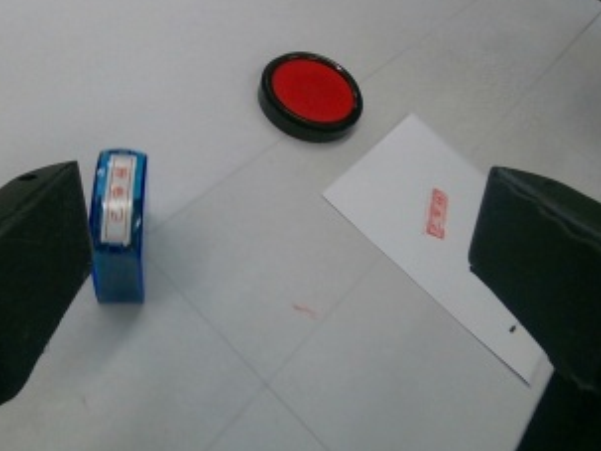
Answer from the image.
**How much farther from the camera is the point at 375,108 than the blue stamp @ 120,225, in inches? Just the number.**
6.3

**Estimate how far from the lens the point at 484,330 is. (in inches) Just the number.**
9.7

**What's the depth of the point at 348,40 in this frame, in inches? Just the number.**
13.2

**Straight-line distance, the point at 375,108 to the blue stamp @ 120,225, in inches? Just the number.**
8.4

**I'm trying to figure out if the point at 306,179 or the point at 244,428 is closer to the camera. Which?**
point at 244,428

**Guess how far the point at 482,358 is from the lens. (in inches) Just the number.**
9.3

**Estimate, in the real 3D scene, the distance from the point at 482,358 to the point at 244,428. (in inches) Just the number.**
5.2

